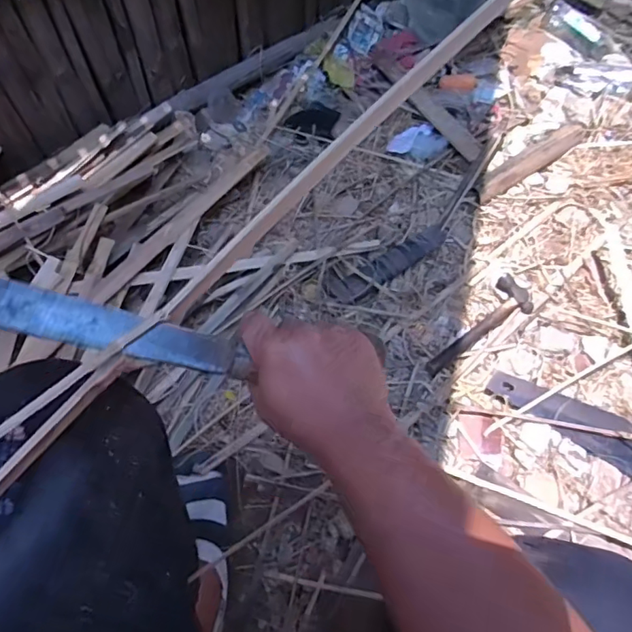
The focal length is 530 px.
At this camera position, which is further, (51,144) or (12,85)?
(51,144)

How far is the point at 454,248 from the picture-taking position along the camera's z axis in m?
0.975

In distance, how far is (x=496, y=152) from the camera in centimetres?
111.9

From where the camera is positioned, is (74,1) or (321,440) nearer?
(321,440)

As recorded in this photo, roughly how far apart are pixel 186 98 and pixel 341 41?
43.0 centimetres

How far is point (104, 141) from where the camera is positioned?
93.4 centimetres

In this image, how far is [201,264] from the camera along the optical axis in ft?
2.961

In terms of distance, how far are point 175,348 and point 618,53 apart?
137.9cm

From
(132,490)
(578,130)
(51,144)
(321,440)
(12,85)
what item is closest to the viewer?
(321,440)

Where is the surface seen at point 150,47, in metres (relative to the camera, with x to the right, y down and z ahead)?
(-0.310, -0.504, 0.988)

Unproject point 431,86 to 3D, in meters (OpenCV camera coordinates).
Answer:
(0.261, -0.518, 1.195)

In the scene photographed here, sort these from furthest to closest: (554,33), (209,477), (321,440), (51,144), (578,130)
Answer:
1. (554,33)
2. (578,130)
3. (51,144)
4. (209,477)
5. (321,440)

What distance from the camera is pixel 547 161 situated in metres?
1.067

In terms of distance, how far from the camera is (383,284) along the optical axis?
0.929 m

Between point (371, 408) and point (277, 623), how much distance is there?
19.05 inches

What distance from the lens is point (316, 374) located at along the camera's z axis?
366mm

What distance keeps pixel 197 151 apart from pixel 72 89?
0.810 ft

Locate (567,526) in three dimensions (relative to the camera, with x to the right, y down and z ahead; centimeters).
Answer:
(34.0, 28.6, 71.4)

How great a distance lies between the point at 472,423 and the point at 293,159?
0.619m

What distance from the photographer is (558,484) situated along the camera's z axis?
30.23 inches

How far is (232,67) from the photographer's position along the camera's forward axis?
3.778ft

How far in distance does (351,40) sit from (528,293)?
774 millimetres

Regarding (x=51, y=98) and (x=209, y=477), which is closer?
(x=209, y=477)
